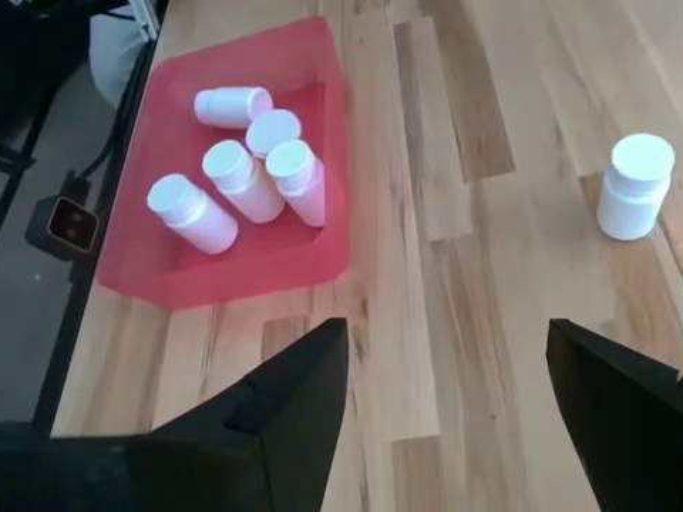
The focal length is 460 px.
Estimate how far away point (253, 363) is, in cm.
35.4
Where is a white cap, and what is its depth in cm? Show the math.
Pixel: (275, 128)
Opposite edges: (248, 144), (295, 117)
Apparent span = √((295 − 248)² + (144 − 117)²) = 54 px
True span ≈ 4.3 cm
Depth = focal length × true span ÷ apparent span = 460 × 4.3 ÷ 54 = 36.6 cm
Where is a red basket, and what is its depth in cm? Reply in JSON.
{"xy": [286, 255], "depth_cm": 31.2}
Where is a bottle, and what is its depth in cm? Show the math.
Pixel: (195, 218)
Opposite edges: (155, 183), (229, 246)
Apparent span = √((229 − 155)² + (246 − 183)²) = 97 px
True span ≈ 7.6 cm
Depth = focal length × true span ÷ apparent span = 460 × 7.6 ÷ 97 = 36.0 cm
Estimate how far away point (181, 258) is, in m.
0.418
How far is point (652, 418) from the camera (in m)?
0.067
